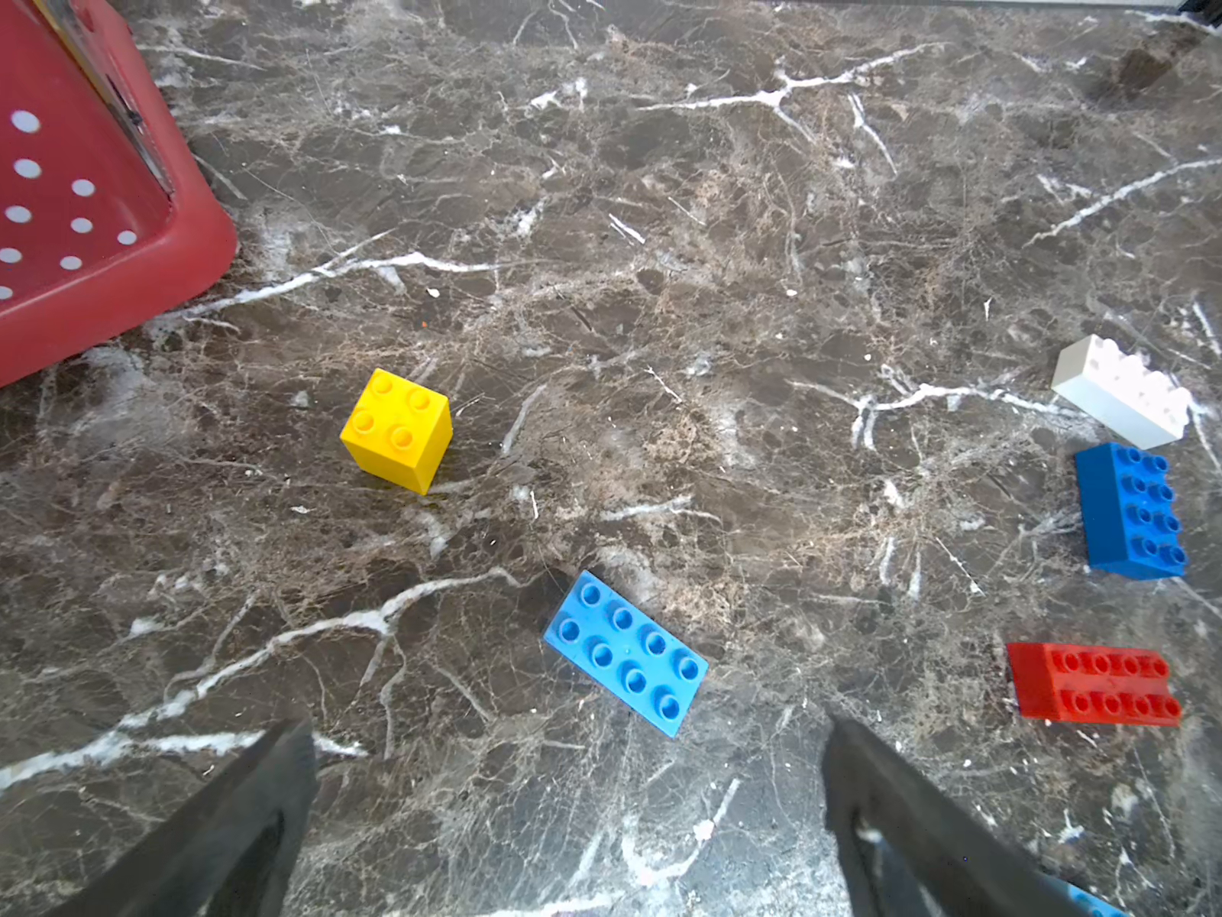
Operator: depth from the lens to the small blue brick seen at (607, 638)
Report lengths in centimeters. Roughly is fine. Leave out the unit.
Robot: 21
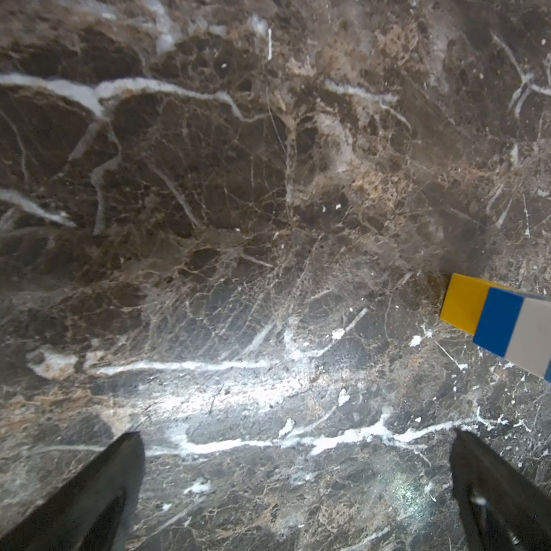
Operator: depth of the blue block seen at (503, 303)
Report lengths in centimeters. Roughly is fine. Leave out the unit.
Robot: 17
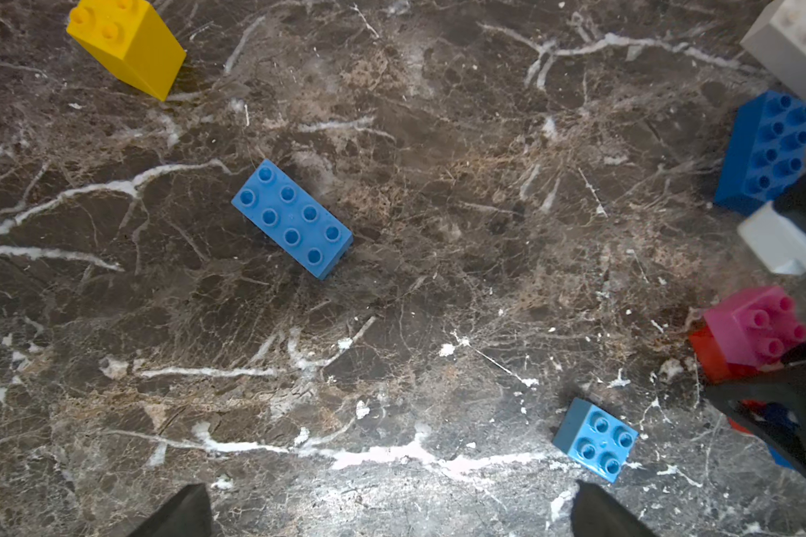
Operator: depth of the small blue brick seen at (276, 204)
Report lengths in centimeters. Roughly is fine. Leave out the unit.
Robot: 21
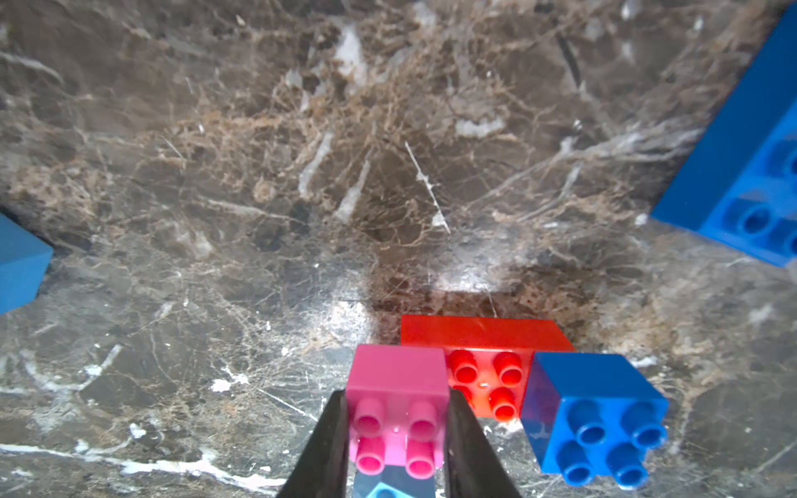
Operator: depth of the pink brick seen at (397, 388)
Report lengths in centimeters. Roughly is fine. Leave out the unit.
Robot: 8
